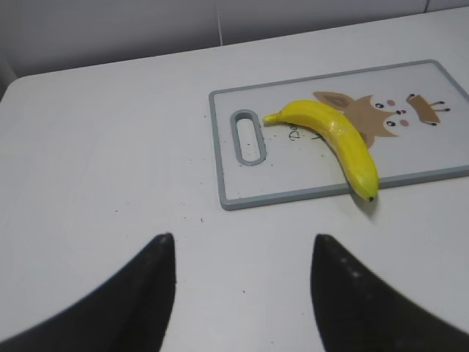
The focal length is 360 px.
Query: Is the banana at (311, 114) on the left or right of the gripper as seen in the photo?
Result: Should be right.
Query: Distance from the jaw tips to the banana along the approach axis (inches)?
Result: I'd say 14.6 inches.
